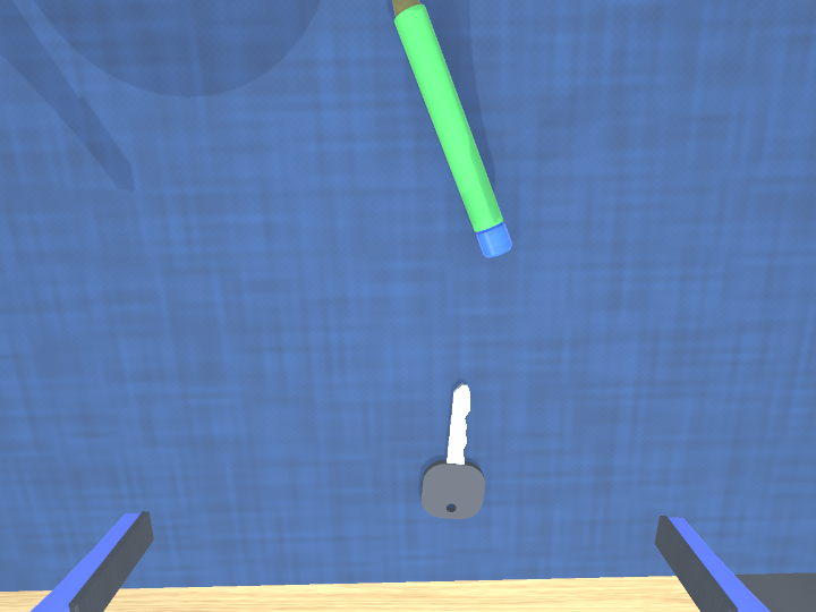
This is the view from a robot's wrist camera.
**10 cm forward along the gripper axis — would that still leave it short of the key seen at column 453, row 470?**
No.

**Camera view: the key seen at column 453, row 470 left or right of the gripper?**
Pretty sure it's right.

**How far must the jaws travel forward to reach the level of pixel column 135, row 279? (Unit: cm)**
Approx. 8.2 cm.

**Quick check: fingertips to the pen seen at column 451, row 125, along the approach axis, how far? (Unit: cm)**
About 7.3 cm.

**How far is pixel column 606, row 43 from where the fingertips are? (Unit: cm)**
Close to 15.5 cm.

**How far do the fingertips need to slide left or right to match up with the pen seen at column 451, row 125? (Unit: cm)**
About 1.4 cm to the right.

